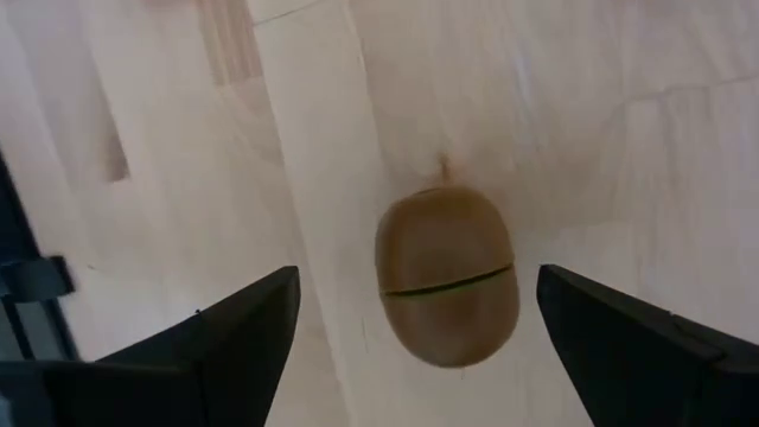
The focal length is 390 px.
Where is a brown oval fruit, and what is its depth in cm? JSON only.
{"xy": [444, 255], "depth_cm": 13.0}
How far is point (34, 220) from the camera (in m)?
0.235
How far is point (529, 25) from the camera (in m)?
0.140
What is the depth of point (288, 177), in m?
0.181
